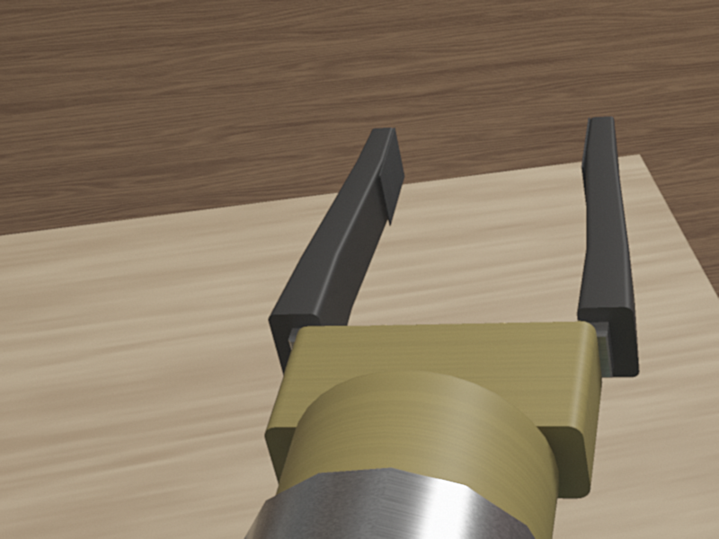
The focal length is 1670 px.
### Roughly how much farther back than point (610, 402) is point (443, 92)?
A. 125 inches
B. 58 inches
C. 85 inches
B.

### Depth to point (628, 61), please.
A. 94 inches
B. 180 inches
A.

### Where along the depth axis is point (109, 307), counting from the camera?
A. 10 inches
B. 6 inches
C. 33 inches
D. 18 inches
C.

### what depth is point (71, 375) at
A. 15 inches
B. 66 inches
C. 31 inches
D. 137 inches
C.

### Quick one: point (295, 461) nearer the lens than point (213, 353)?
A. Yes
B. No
A.

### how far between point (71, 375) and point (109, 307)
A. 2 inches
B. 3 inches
A.

